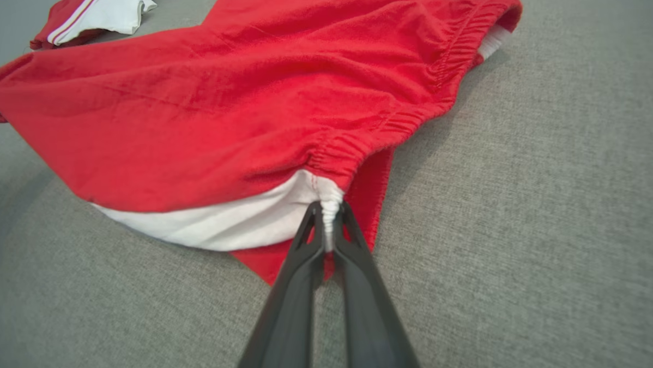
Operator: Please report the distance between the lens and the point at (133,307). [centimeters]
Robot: around 12.9 cm
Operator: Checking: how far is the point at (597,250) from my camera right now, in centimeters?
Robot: around 10.4 cm
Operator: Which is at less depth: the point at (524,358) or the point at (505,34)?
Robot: the point at (524,358)
